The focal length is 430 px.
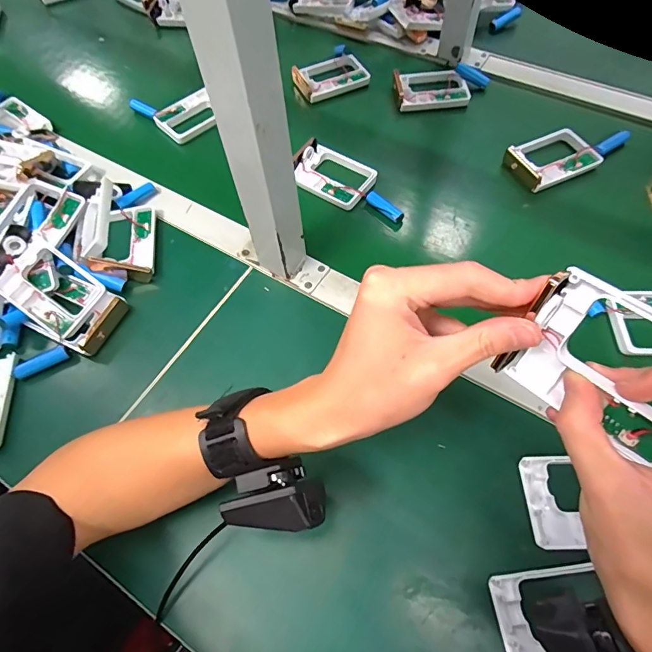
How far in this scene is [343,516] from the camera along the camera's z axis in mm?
362

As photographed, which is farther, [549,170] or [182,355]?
[549,170]

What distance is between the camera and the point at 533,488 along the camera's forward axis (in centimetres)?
34.8

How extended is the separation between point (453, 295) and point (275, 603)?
0.932 feet

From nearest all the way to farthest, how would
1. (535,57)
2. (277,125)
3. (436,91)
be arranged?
(277,125), (436,91), (535,57)

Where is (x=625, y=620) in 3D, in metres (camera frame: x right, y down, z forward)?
(0.143, 0.140, 0.205)

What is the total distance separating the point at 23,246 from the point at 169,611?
0.370 m

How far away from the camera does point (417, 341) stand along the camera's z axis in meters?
0.211

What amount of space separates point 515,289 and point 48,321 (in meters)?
0.433

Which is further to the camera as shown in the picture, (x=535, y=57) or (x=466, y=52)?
(x=535, y=57)

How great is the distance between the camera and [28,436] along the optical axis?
0.401 meters

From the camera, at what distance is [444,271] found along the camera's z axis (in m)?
0.204

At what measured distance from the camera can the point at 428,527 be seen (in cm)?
35.5

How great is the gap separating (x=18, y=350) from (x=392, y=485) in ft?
1.300

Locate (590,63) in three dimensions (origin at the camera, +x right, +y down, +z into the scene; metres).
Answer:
(0.523, -0.519, 0.851)

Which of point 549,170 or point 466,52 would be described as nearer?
point 549,170

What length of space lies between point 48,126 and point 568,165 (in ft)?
2.289

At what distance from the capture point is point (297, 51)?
2.673 feet

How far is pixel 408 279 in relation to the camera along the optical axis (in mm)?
204

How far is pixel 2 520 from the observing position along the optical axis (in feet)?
0.885

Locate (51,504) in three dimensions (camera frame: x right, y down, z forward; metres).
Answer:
(-0.179, 0.117, 0.281)

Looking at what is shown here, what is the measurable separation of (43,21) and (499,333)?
3.432 ft

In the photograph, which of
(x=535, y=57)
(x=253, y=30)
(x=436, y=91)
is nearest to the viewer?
(x=253, y=30)
